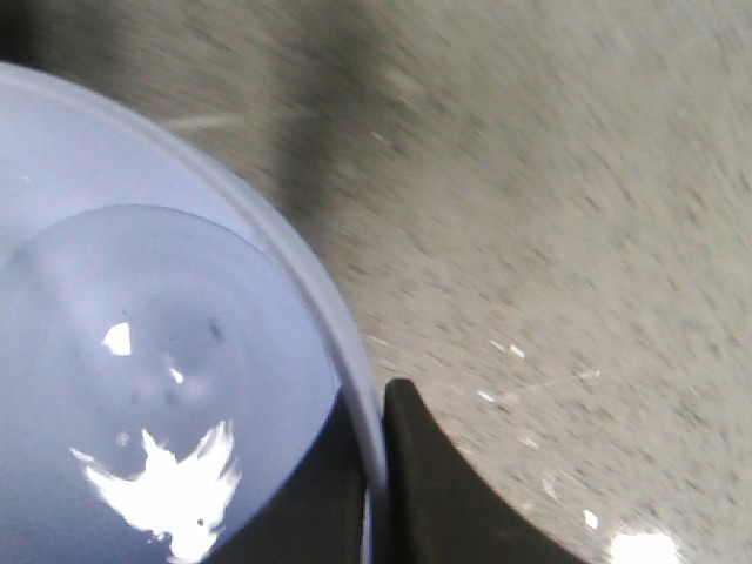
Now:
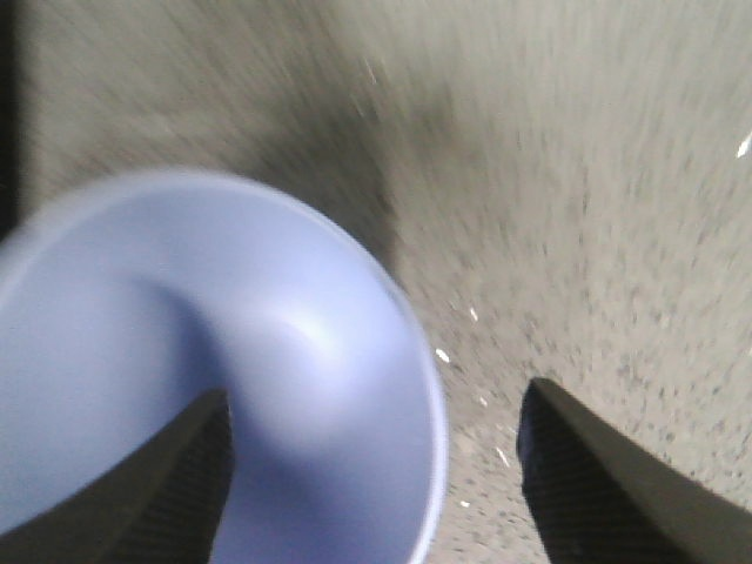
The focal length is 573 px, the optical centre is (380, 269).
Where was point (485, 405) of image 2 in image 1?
[534, 448]
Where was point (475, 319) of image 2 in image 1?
[521, 357]
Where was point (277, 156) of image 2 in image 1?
[301, 192]
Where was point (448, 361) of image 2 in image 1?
[492, 402]
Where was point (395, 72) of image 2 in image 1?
[421, 94]
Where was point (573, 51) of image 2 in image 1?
[619, 58]
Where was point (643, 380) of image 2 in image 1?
[706, 418]
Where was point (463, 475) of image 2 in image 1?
hidden
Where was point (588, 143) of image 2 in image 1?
[638, 162]
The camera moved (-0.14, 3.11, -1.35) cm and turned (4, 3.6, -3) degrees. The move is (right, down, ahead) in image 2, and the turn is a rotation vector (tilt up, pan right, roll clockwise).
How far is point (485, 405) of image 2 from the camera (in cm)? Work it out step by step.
In image 1: (534, 448)
Lens distortion: small
Corrected for the turn = (534, 448) rotated by (-4, -3.6, 3) degrees = (489, 497)
Parallax in y = 497 - 405 = 92 px
Pixels from centre = 497 - 269 = 228 px
Depth = (focal length * move down - pixels from centre * move ahead) / parallax = (573 * 3.11 - 228 * (-1.35)) / 92 = (1782.03 - (-307.8)) / 92 = 2089.83 / 92 = 22.7 cm
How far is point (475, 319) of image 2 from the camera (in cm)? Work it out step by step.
In image 1: (521, 357)
Lens distortion: small
Corrected for the turn = (521, 357) rotated by (-4, -3.6, 3) degrees = (479, 403)
Parallax in y = 403 - 319 = 84 px
Pixels from centre = 403 - 269 = 134 px
Depth = (focal length * move down - pixels from centre * move ahead) / parallax = (573 * 3.11 - 134 * (-1.35)) / 84 = (1782.03 - (-180.9)) / 84 = 1962.93 / 84 = 23.4 cm
